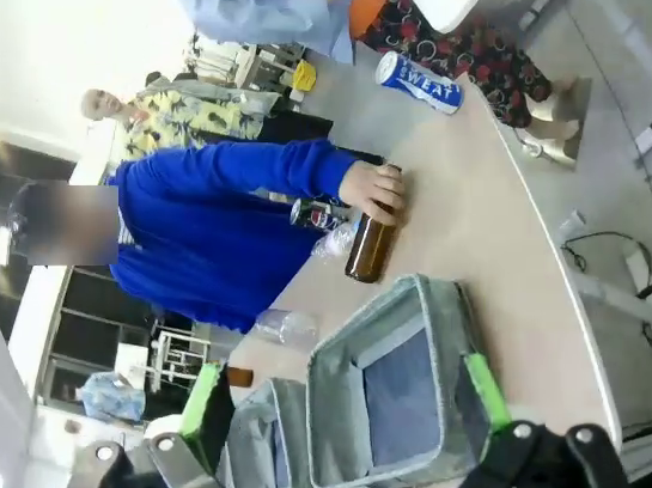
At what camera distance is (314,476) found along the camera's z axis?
55.0 centimetres

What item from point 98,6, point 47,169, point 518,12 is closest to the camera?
point 518,12

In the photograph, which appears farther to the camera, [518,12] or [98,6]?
[98,6]

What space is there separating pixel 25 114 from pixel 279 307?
6.157 m

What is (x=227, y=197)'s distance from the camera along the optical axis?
1.050 m

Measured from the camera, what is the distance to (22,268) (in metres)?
5.182

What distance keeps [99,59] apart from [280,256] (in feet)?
16.547

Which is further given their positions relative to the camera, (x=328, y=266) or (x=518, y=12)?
(x=518, y=12)

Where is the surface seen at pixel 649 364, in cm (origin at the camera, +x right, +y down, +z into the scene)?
(85.5, 31.9, 88.0)

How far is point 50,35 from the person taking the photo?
414.1 cm

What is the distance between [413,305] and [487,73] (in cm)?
93.5

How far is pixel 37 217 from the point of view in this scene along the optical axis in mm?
909

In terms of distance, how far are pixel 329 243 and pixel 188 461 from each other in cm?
79.3

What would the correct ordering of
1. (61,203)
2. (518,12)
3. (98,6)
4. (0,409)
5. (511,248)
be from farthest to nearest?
(98,6) → (0,409) → (518,12) → (61,203) → (511,248)

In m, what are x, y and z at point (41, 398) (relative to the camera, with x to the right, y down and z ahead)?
(-4.048, 2.183, 4.880)

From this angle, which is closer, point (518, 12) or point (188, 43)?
point (518, 12)

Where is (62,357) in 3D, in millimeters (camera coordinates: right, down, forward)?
(-3854, 1642, 5324)

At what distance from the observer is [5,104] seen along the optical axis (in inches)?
188.01

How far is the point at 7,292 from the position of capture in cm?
494.6

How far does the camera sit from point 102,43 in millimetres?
4425

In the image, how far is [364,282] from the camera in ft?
2.413

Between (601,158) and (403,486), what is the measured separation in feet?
4.072

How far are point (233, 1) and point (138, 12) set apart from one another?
4.524 metres
